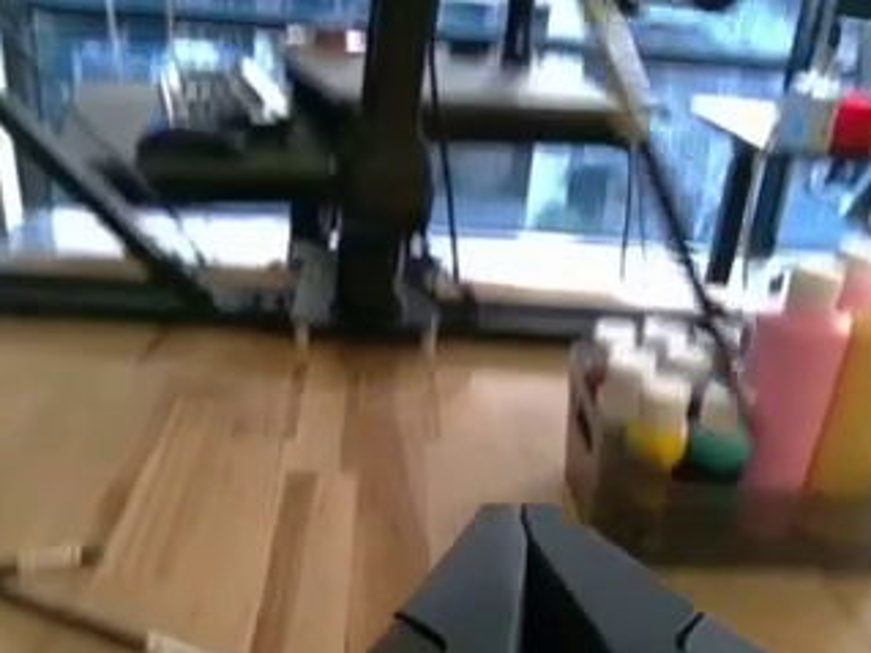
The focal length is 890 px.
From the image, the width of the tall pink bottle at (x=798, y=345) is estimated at 0.047 m.
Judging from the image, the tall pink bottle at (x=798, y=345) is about 0.124 m long.
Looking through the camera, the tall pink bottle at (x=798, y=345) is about 0.473 m away.
